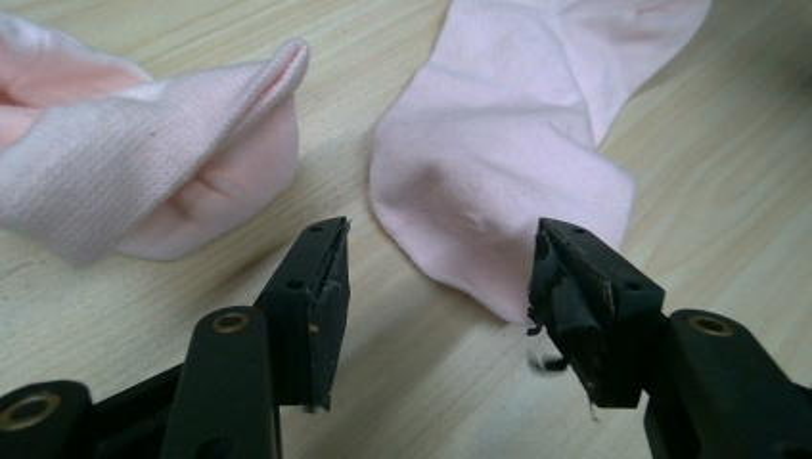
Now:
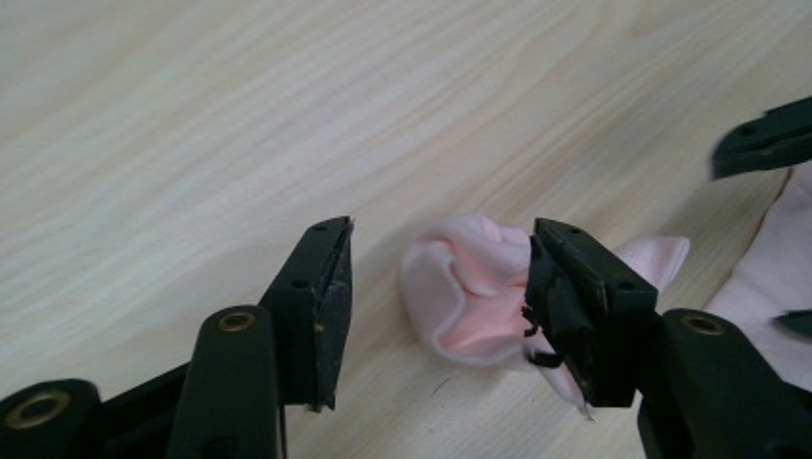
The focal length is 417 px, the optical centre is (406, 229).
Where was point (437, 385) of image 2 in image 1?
[6, 275]
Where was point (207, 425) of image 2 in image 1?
on the gripper
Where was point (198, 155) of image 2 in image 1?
out of view
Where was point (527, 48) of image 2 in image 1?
out of view
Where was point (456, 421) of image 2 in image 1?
[22, 325]
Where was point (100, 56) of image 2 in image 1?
out of view
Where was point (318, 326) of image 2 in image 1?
on the gripper
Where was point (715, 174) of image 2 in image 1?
moved
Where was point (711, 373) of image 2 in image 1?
on the gripper
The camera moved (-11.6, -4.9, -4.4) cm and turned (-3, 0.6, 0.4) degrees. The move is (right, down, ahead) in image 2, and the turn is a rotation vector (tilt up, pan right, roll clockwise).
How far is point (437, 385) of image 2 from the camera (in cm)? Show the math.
In image 1: (6, 275)
Lens distortion: small
Without the rotation = (6, 275) rotated by (3, -0.6, -0.4) degrees = (0, 256)
Disparity in x = 0 − 437 = -437 px
Pixels from centre = 0 − 406 = -406 px
Depth = (focal length × move right − pixels from centre × move ahead) ÷ disparity = (417 × (-11.6) − (-406) × (-4.4)) ÷ (-437) = (-4837.2 − 1786.4) ÷ (-437) = -6623.6 ÷ (-437) = 15.2 cm
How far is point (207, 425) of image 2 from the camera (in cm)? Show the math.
In image 1: it moves with the camera, so can't triangulate
Estimated depth ≈ 5.0 cm
